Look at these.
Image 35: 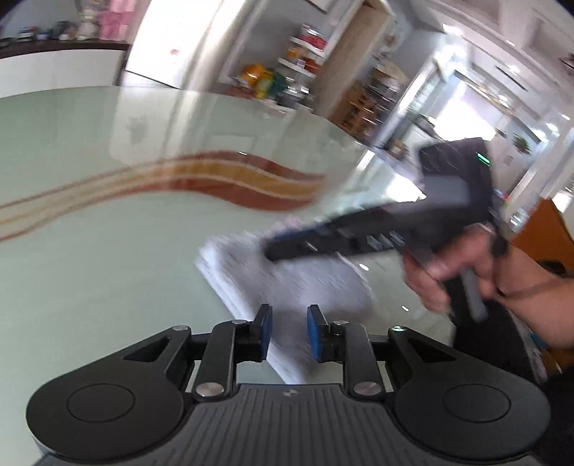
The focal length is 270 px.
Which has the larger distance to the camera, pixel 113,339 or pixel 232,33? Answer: pixel 232,33
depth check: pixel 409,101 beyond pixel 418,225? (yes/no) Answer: yes
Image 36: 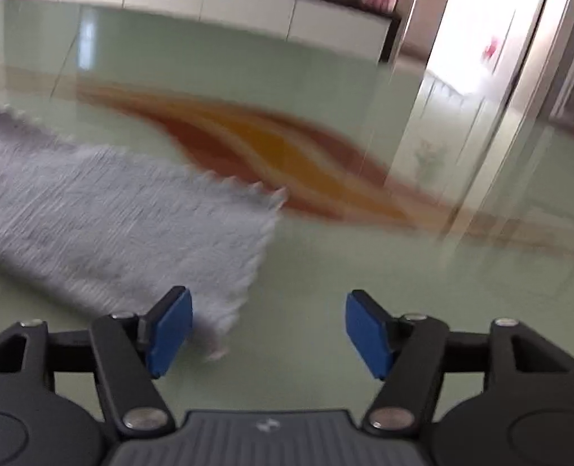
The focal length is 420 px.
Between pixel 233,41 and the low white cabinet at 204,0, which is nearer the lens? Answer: pixel 233,41
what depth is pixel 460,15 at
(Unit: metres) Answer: 2.37m
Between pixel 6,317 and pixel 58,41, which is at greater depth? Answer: pixel 58,41
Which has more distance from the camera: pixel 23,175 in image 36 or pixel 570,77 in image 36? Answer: pixel 570,77 in image 36
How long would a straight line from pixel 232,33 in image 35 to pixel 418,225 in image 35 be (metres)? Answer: 2.34m
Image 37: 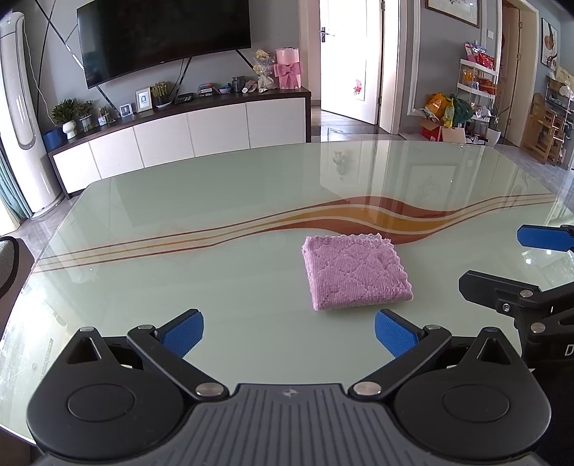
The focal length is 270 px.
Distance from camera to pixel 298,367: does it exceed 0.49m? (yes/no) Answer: no
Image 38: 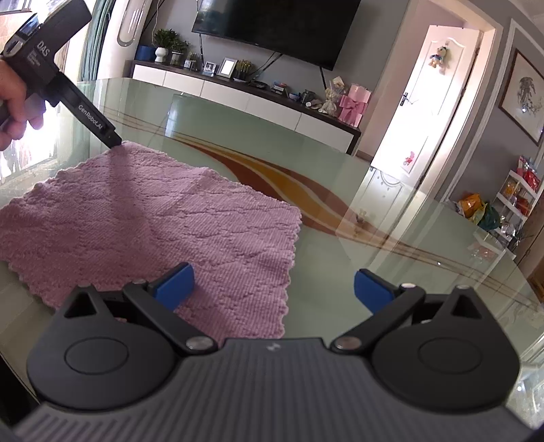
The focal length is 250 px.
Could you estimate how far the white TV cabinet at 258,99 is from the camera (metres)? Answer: 1.63m
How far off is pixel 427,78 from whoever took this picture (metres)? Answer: 2.04m
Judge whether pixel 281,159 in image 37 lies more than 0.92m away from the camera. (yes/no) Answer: no
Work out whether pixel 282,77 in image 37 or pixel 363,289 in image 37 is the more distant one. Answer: pixel 282,77 in image 37
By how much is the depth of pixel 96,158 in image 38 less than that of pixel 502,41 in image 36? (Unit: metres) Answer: 1.82m
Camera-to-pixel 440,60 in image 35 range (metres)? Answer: 3.14m
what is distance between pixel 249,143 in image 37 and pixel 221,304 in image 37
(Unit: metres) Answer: 1.60m
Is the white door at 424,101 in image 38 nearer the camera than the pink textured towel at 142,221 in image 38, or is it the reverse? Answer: the pink textured towel
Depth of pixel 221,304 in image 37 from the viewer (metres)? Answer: 0.32m
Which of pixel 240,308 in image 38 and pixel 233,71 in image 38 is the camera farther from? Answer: pixel 233,71 in image 38
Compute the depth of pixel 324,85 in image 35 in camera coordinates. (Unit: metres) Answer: 3.19m
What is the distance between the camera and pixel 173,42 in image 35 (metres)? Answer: 1.75m
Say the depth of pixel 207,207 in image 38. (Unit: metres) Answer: 0.23m
